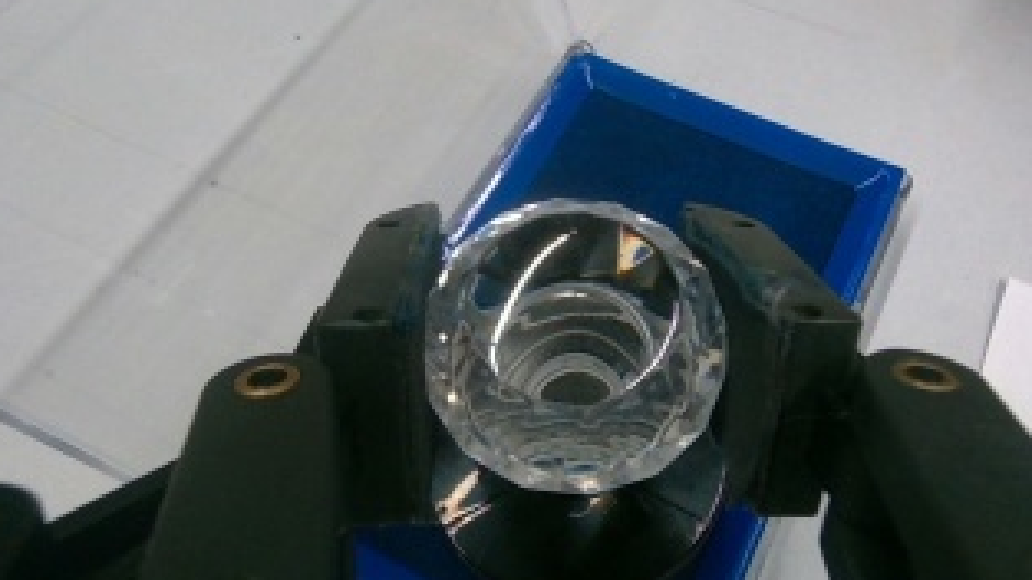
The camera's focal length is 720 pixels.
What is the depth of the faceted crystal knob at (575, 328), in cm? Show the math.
Actual size ≈ 4.0 cm
Edge pixels: (575, 202), (575, 492)
Apparent size = 492 - 202 = 290 px
Depth = focal length * actual size / apparent size = 720 * 4.0 / 290 = 9.9 cm
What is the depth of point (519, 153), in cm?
16.2
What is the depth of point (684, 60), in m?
0.196
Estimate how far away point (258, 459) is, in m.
0.065
